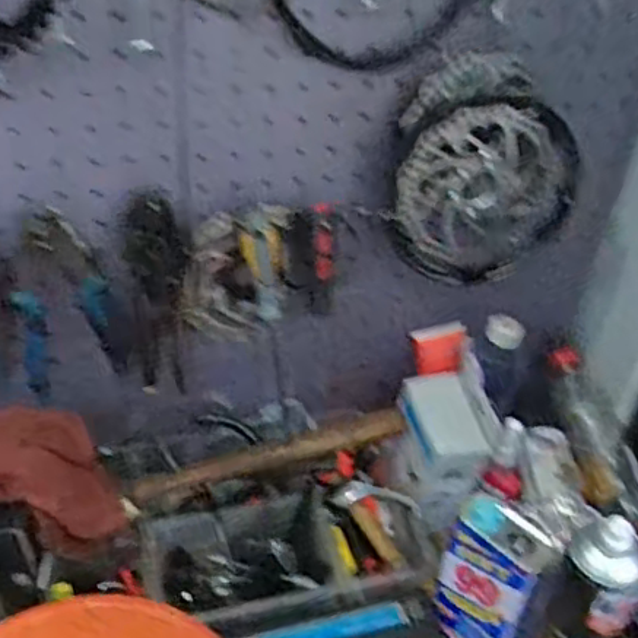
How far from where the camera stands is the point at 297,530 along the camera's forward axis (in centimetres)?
82.8

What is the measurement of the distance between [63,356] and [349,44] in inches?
15.06

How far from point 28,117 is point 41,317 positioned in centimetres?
17.9

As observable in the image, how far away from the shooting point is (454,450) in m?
0.83

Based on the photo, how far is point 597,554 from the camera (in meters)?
0.61

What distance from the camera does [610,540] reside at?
2.002ft

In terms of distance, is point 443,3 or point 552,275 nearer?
point 443,3

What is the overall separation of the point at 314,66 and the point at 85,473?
1.368 feet

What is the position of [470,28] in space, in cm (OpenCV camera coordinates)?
(13.0, -24.8, 71.2)

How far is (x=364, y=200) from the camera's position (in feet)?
2.59

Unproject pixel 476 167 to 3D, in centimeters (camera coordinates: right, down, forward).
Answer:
(14.6, -14.0, 76.4)

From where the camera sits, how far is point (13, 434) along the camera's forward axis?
2.263 ft

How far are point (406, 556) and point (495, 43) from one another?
1.683 feet

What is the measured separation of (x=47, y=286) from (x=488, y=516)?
1.459 feet

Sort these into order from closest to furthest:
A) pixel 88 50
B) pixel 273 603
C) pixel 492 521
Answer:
pixel 88 50
pixel 492 521
pixel 273 603

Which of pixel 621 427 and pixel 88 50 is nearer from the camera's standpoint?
pixel 88 50

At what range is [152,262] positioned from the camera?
0.75 metres

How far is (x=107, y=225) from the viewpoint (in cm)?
73.0

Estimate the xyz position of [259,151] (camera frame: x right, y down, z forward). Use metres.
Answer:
(-0.054, -0.152, 0.752)

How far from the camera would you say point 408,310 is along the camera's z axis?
892 mm

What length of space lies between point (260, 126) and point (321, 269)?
0.14 metres

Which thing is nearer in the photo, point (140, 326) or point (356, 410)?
point (140, 326)

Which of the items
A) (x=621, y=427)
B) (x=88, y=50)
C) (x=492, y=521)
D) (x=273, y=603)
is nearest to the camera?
(x=88, y=50)
